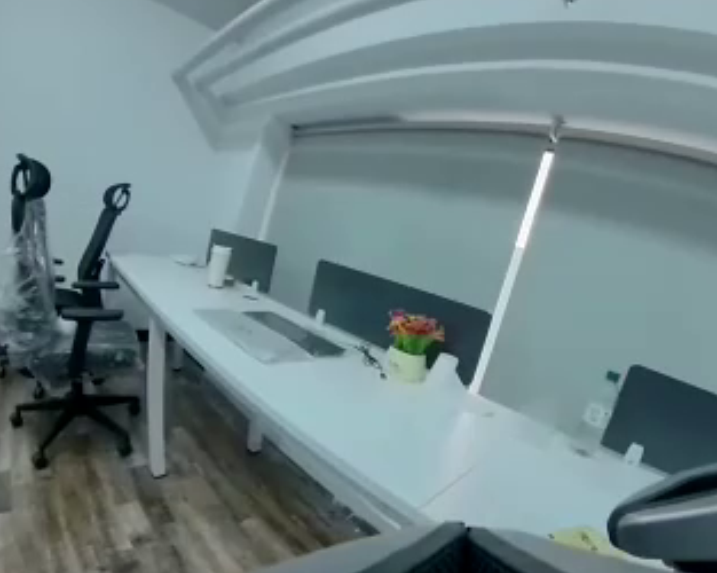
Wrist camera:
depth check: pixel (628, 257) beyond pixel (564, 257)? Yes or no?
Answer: no
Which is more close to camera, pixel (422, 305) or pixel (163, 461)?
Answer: pixel (422, 305)
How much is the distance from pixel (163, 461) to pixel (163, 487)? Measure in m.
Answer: 0.11
